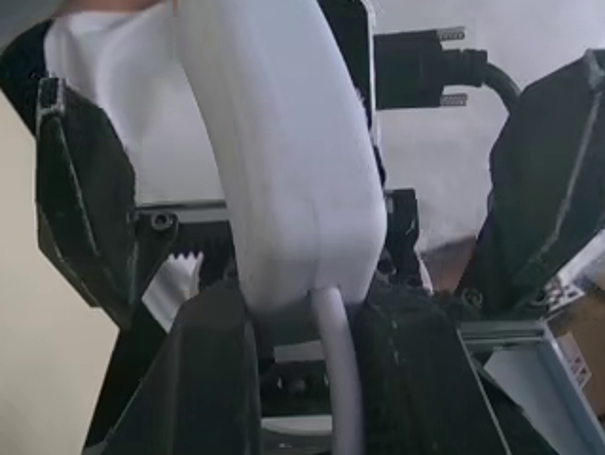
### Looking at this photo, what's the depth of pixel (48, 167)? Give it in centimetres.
12.5 cm

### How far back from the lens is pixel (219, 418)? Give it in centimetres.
6.6 cm

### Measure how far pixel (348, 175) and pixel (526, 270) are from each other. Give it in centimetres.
6.0 cm

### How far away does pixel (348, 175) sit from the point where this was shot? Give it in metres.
0.081 m

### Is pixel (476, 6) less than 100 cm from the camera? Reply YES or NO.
YES

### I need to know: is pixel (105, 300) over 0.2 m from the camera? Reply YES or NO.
NO

